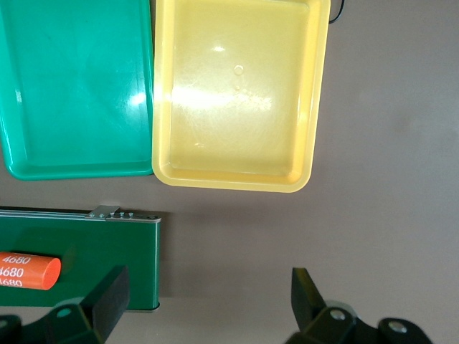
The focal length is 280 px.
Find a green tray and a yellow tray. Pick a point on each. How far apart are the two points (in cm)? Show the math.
Green tray: pixel (77, 56), depth ~ 44.6 cm
Yellow tray: pixel (239, 62), depth ~ 45.8 cm
Offset across the image ~ 26.4 cm
Depth offset = 45.8 - 44.6 = 1.2 cm
Distance = sqrt(offset across the image**2 + depth offset**2) = sqrt(26.4**2 + 1.2**2) = 26.4 cm
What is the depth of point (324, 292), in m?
0.539
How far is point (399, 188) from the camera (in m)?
0.509
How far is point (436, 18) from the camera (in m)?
0.461
